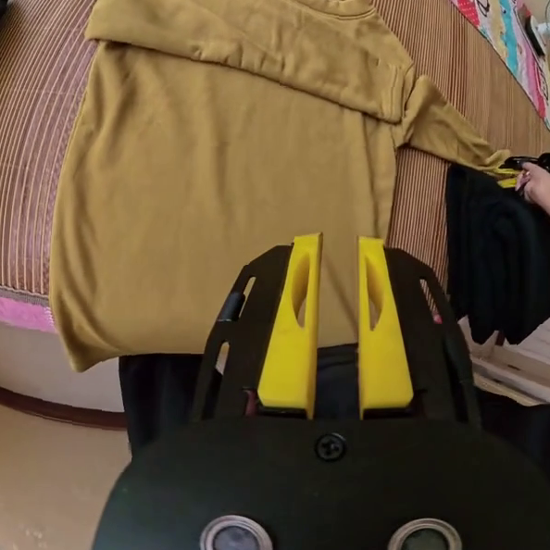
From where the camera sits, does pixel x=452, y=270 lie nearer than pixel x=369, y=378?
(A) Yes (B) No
B
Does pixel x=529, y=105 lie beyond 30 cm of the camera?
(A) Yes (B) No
A
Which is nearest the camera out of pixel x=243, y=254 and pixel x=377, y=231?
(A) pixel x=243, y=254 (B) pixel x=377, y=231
A
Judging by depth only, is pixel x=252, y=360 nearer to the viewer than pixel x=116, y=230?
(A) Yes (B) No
A
